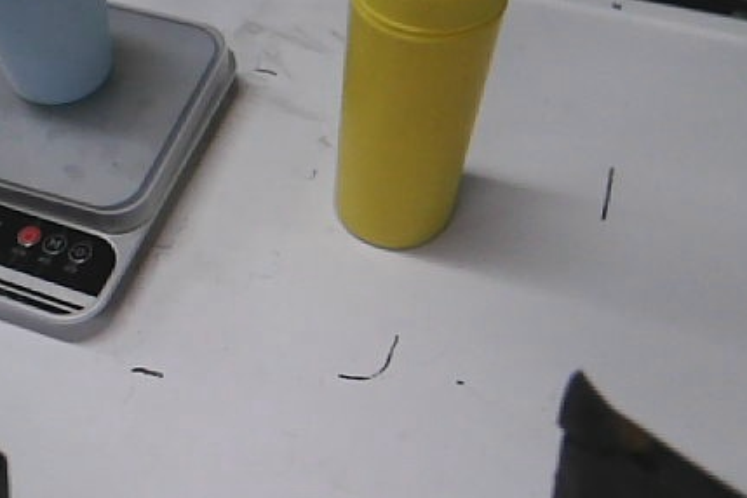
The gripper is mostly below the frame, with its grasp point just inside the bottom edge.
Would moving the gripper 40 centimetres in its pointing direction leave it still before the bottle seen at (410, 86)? no
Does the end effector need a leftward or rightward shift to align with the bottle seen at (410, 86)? right
